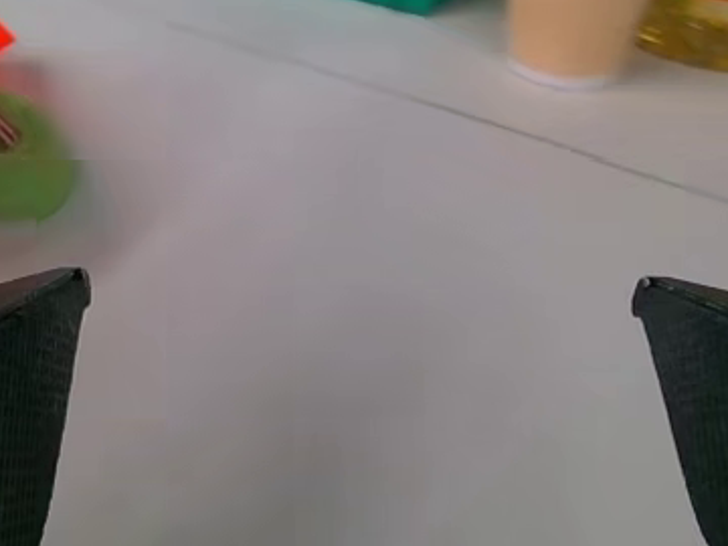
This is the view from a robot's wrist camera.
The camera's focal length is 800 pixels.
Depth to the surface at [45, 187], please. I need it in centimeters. 27.0 cm
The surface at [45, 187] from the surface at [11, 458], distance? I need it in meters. 0.219 m
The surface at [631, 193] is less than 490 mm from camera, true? yep
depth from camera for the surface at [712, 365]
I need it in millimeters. 88 mm
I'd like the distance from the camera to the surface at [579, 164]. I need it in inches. 12.6 in
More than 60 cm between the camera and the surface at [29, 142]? nope
